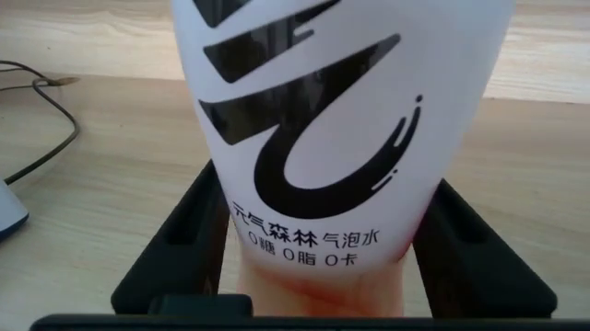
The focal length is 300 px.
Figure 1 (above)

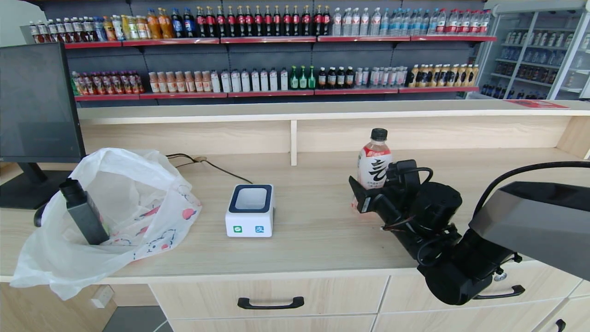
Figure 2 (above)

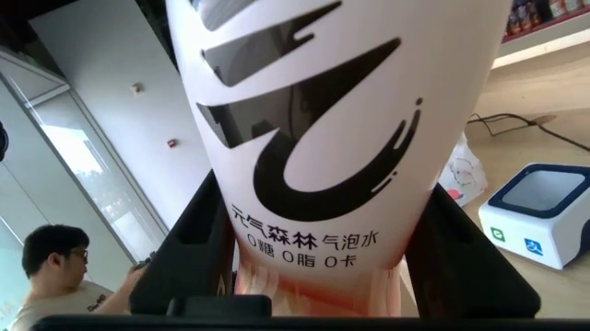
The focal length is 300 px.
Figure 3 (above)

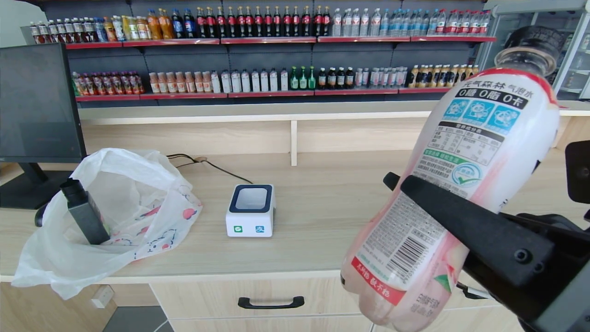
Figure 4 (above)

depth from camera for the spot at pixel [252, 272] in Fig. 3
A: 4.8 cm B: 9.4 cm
B
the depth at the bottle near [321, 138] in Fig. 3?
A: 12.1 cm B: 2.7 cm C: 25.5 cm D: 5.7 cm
D
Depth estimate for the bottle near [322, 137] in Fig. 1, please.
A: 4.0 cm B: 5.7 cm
B
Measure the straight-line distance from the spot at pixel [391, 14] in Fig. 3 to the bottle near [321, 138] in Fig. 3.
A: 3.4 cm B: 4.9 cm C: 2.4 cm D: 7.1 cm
C
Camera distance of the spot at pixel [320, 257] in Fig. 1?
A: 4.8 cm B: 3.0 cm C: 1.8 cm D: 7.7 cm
D
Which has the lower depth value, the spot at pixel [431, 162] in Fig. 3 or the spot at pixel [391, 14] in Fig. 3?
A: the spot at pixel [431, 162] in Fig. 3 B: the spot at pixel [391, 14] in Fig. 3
B
